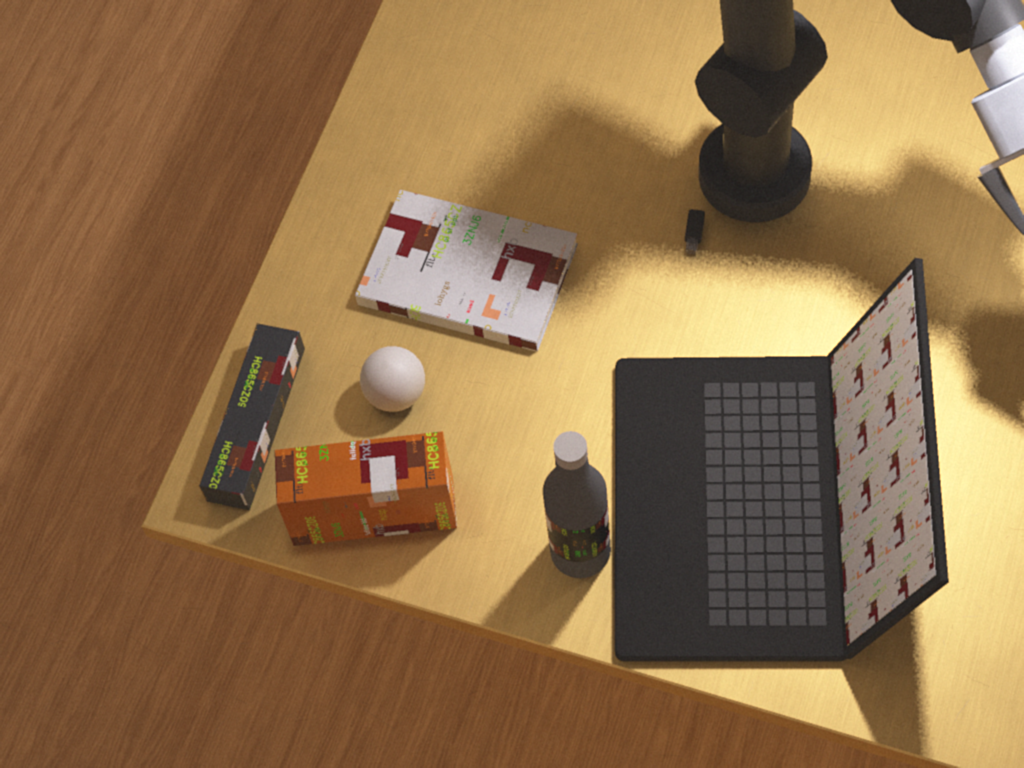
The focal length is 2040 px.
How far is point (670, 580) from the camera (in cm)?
197.5
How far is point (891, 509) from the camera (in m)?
1.874
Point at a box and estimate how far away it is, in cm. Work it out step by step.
Position in the image: (252, 417)
Edges: (222, 504), (283, 328)
Span in the image = √((283 - 222)² + (504 - 328)²) = 186 px
Physical span ≈ 19.7 cm
Distance from the camera = focal length · physical span / span in the image = 2040 · 19.7 / 186 = 216.1 cm
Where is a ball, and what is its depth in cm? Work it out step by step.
Position in the image: (392, 378)
Edges: (369, 356), (415, 401)
Span in the image = √((415 - 369)² + (401 - 356)²) = 64 px
Physical span ≈ 6.5 cm
Distance from the camera = focal length · physical span / span in the image = 2040 · 6.5 / 64 = 207.2 cm
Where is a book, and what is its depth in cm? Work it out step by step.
Position in the image: (467, 270)
Edges: (376, 245), (558, 293)
Span in the image = √((558 - 376)² + (293 - 245)²) = 188 px
Physical span ≈ 20.4 cm
Distance from the camera = focal length · physical span / span in the image = 2040 · 20.4 / 188 = 221.4 cm
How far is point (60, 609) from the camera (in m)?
2.826
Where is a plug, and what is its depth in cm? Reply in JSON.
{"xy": [694, 230], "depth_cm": 216.1}
